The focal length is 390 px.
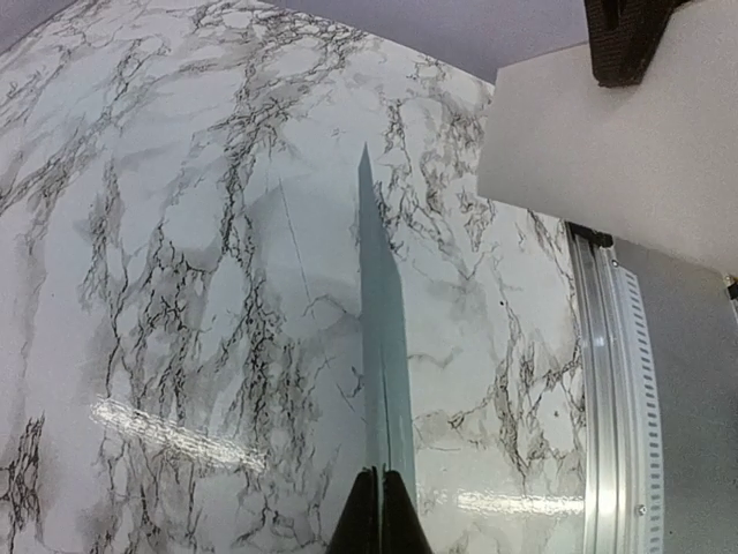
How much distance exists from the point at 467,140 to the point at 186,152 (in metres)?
0.29

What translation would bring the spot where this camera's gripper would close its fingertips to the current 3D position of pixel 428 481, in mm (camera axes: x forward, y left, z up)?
(129, -32, -70)

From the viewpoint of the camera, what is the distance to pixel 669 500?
276 millimetres

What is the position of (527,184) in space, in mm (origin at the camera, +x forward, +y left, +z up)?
(135, -57, 38)

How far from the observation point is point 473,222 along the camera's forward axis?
34.4 centimetres

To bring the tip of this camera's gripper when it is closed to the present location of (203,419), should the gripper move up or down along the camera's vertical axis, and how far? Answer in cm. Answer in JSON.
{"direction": "down", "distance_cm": 2.3}

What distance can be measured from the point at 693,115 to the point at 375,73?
419 millimetres

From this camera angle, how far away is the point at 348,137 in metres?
0.34

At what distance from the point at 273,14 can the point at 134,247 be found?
39.5 cm

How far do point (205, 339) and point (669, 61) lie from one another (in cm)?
24.9

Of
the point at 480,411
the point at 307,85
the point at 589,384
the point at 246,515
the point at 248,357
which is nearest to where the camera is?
the point at 246,515

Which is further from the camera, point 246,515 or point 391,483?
point 246,515

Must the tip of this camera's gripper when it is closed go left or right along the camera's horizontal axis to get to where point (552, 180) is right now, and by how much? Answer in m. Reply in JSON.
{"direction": "right", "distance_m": 0.059}

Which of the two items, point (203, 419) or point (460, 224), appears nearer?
point (203, 419)

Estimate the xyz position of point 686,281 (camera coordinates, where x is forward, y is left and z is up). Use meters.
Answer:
(0.472, -0.481, 0.006)

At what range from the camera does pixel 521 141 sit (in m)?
0.14

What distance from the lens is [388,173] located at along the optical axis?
0.34m

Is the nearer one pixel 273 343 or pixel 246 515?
pixel 246 515

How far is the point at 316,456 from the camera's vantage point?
8.23 inches

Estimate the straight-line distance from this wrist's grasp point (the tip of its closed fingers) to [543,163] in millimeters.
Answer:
117

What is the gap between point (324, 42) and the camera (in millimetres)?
423

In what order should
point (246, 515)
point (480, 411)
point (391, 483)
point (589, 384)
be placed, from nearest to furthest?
1. point (391, 483)
2. point (246, 515)
3. point (480, 411)
4. point (589, 384)

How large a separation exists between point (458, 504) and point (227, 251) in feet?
0.74

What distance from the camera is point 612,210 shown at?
0.293ft

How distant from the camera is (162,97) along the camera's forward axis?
0.30 meters

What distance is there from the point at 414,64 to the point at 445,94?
0.07 meters

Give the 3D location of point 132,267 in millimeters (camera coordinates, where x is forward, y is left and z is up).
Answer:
(222, 160, 12)
